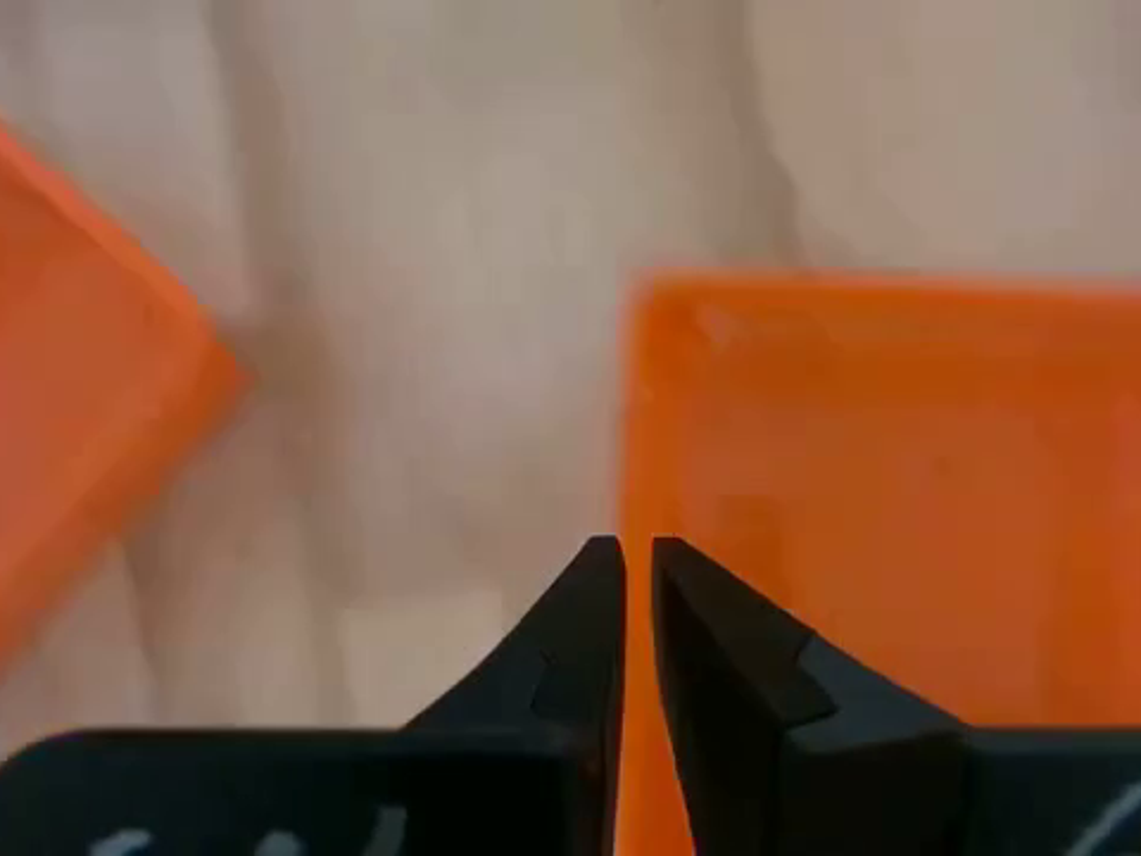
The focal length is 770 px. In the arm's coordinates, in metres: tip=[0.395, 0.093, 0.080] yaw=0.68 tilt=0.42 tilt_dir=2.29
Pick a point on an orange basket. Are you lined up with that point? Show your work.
Orange basket: pixel (24, 367)
Spot straight below the gripper: (622, 525)
Gap right in the picture ≈ -0.153 m
Gap up in the picture ≈ 0.040 m
Picture right, in the arm's axes = (cos(yaw), sin(yaw)) = (cos(0.68), sin(0.68)) = (0.778, 0.629)
Picture up, in the arm's axes = (-sin(yaw), cos(yaw)) = (-0.629, 0.778)
Move = gap right * picture right + gap up * picture up = -0.153 * (0.778, 0.629) + 0.040 * (-0.629, 0.778) = (-0.144, -0.065) m
Goal = tip + move = (0.395, 0.093) + (-0.144, -0.065) = (0.251, 0.028) m
Length of the move = sqrt((-0.144)^2 + (-0.065)^2) = 0.158 m
Lined up (within 0.02 m)? 0.158 >= 0.02, so no
